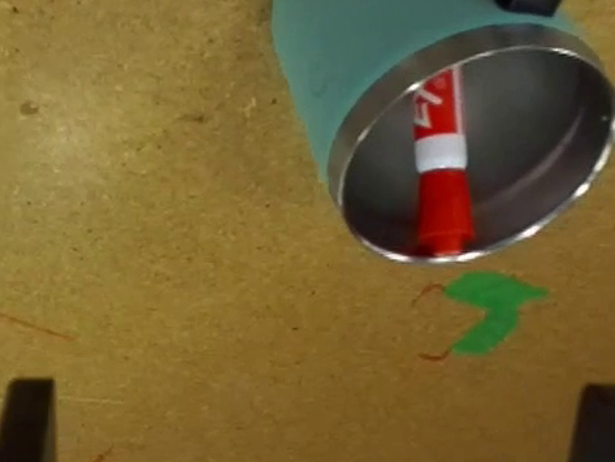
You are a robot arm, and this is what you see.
Q: Could you work out the distance between the surface at [382, 150] and the surface at [548, 301]? Roughly is fine.
A: 25 cm
Q: Now determine: the surface at [126, 132] or the surface at [548, 301], which is farther from the camera?
A: the surface at [548, 301]
Q: How far from the camera would you say the surface at [382, 150] is? Roughly is fine.
A: The depth is 35 cm.
Q: The surface at [291, 224] and the surface at [52, 103]: which one is nearer to the camera?
A: Should be the surface at [52, 103].
Q: Say whether the surface at [60, 74] is located less than 60 cm from the camera that shot this.
A: Yes
Q: How far off is the surface at [126, 132] from the surface at [60, 74]? Roughly is fine.
A: Best guess: 4 cm.
Q: Range to the surface at [129, 47]? Roughly is fine.
A: 39 cm from the camera.
Q: Measure the surface at [291, 224] to the surface at [129, 47], straight line. Roughly is fine.
A: Roughly 13 cm in a straight line.
